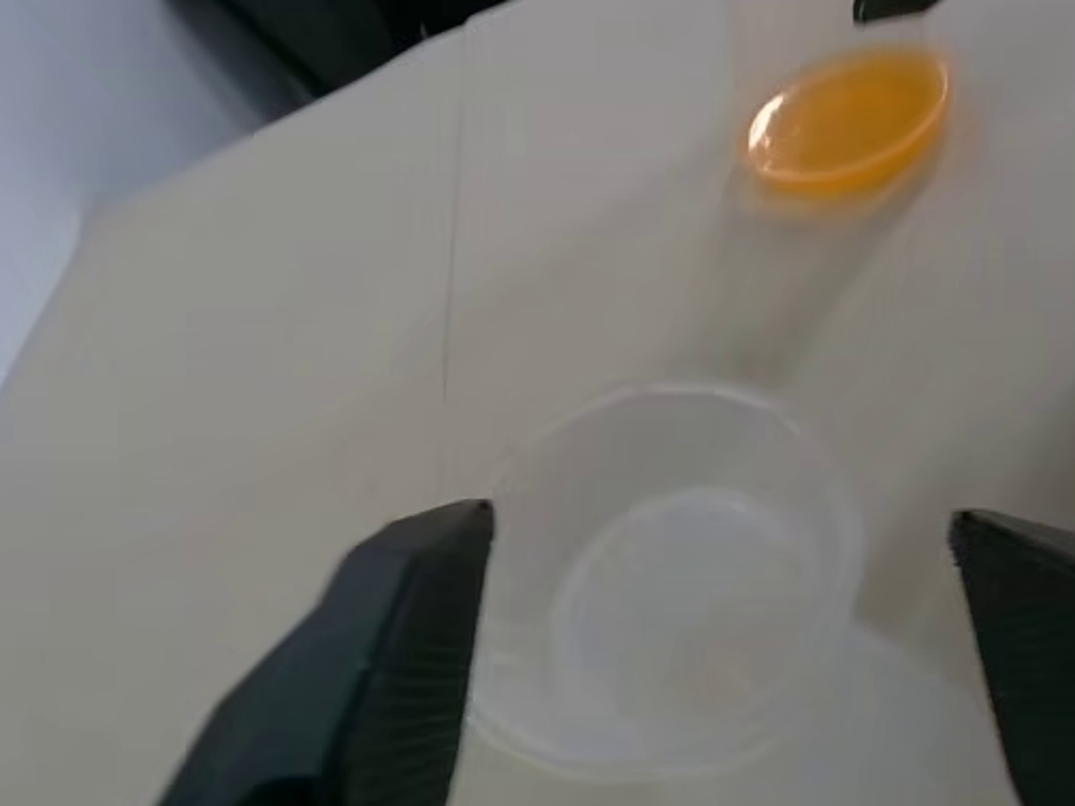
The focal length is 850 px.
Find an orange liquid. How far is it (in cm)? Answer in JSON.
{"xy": [845, 120], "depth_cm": 39.0}
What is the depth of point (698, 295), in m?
0.368
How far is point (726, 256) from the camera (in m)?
0.375
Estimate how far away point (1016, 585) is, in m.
0.088
